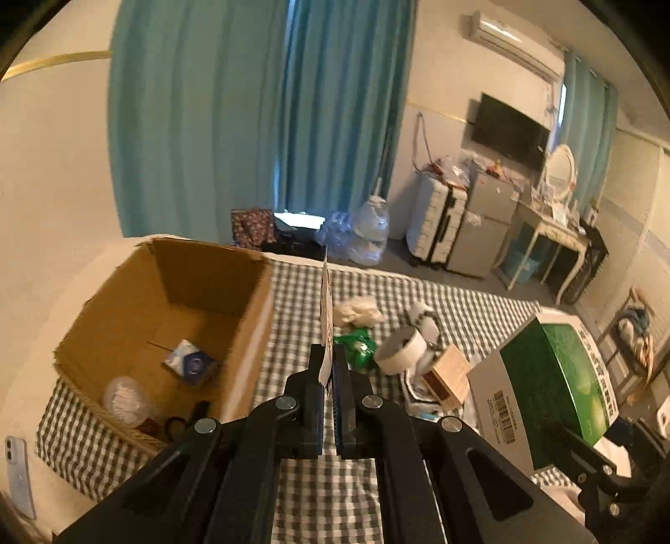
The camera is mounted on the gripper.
For this image, determine the depth of the tape roll seen at [413, 344]. [centimetres] -> 32.5cm.
How far off is the cardboard box seen at [175, 289] from whoever took this picture? [centimetres] -> 38.6cm.
For a two-finger grasp, how wide is the tape roll seen at [413, 344]? [centimetres] -> 7.3cm.
Estimate the distance that separates the cardboard box seen at [175, 289] and the tape roll seen at [413, 344]. [centimetres] -> 38.5cm.
